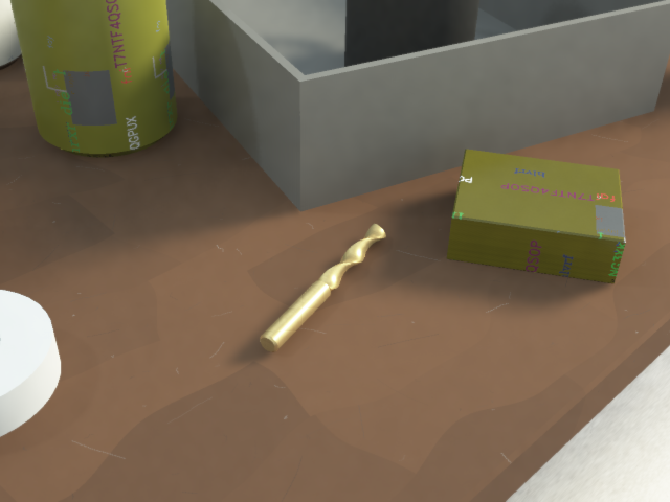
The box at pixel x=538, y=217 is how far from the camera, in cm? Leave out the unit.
40.4
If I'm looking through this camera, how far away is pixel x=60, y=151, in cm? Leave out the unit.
49.3
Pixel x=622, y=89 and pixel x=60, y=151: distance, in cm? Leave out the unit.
34.0
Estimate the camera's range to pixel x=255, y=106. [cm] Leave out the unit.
46.4
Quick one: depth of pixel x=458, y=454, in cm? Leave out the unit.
32.3
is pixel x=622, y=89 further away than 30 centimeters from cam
yes
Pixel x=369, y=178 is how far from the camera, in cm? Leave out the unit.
46.0
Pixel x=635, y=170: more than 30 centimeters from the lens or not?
yes
